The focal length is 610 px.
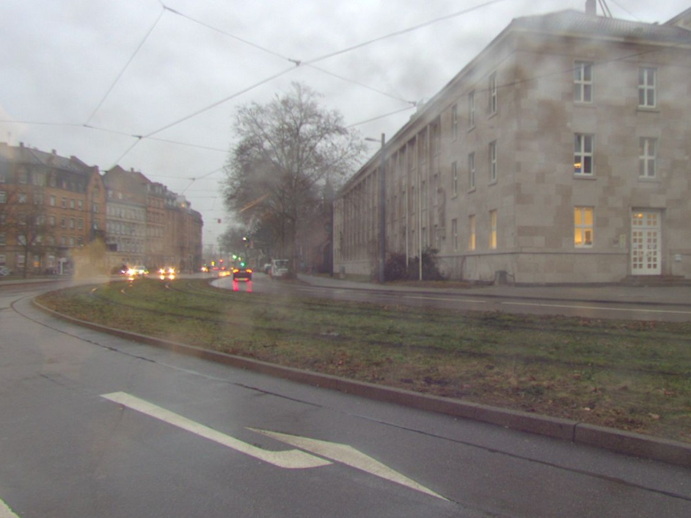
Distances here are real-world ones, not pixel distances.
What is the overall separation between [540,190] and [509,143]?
2757 millimetres

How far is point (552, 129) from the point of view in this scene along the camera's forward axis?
28638mm

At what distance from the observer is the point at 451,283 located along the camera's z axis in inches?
1295

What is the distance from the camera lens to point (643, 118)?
29325 millimetres

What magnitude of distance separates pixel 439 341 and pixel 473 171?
2544cm

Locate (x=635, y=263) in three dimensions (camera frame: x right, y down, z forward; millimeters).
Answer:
(14684, 223, 29493)

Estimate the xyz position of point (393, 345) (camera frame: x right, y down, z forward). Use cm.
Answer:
(85, 144, 1040)

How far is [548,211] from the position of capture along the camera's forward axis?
28.6 metres

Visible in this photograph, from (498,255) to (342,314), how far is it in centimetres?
1566

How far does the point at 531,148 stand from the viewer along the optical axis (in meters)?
28.5

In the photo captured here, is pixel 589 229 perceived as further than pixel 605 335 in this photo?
Yes

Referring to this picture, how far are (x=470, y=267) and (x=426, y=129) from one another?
13748mm

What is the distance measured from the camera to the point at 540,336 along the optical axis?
11281mm

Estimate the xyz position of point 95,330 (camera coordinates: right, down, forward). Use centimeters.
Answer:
(-543, 153, 1400)

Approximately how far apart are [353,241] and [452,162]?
4195 cm

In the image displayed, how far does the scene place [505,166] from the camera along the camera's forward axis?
29.6 m

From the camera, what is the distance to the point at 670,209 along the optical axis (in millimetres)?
29411

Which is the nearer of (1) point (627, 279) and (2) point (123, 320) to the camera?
(2) point (123, 320)

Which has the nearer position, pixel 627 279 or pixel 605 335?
pixel 605 335

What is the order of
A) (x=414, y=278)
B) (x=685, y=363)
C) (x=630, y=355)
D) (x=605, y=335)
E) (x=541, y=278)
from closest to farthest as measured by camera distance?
(x=685, y=363)
(x=630, y=355)
(x=605, y=335)
(x=541, y=278)
(x=414, y=278)

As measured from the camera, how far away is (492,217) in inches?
1252

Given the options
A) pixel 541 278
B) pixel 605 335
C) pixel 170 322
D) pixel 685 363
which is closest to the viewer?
pixel 685 363

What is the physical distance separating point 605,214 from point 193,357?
81.6 ft
